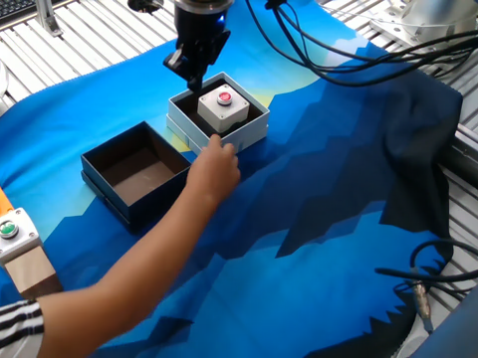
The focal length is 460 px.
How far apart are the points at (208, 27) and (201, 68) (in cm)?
10.3
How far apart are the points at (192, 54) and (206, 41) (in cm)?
3.0
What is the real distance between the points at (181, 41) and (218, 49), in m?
0.086
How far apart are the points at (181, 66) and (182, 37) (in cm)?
4.3
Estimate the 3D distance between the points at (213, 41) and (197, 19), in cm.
7.3
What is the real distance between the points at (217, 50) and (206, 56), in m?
0.031
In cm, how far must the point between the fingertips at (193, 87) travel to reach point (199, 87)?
1.3
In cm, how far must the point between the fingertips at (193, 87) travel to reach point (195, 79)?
3.0
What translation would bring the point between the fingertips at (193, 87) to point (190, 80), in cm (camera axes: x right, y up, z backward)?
-0.5, 0.5, 3.0
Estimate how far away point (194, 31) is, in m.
0.630
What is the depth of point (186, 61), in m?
0.710
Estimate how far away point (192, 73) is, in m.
0.719
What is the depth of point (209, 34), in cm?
63.5
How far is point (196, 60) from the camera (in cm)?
68.8
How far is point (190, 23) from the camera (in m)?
0.622
